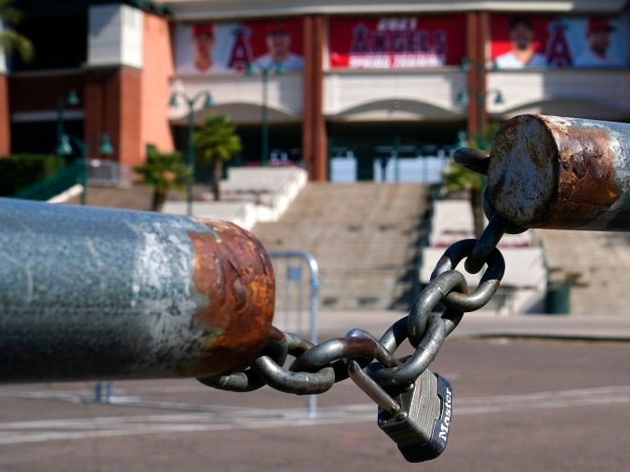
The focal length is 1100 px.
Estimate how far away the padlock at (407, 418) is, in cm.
145.2
